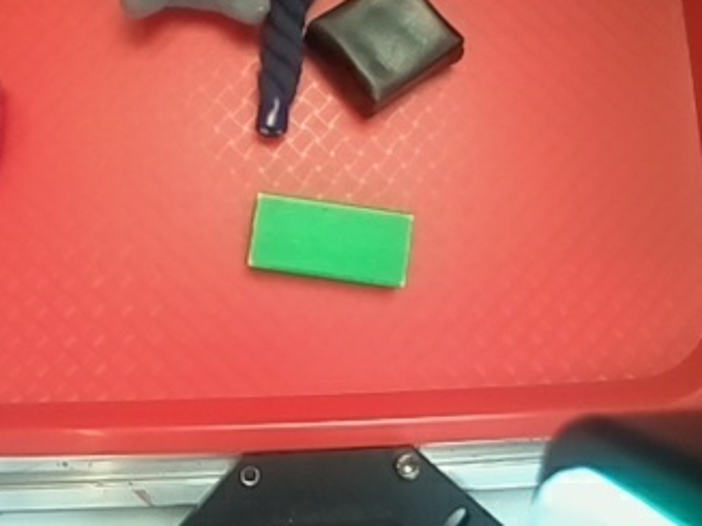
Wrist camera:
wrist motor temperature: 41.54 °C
how far is it the green block located at (329, 243) to the point at (99, 396)
Measure in cm. Say it as you would aloud. twelve centimetres
What distance separates the green block located at (329, 243) from the camera in cm? Say it as you would aloud. thirty-one centimetres
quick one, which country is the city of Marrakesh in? Marrakesh is in Morocco.
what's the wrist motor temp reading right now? The wrist motor temperature reads 41.54 °C.
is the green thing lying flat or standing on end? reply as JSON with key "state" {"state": "lying flat"}
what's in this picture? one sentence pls A red tray seen from above holds a green block, a shiny black squarish item, a twisted dark blue object and part of something grey, with dark gripper hardware along the bottom edge.
how far away is the point at (638, 153) from the point at (582, 370)
Measure in cm. Say it as you would aloud. ten centimetres
How far is the red-orange tray located at (569, 288) from the black block located at (383, 39) in cm? Say it as you would aloud. fourteen centimetres
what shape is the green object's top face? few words a plain rectangle
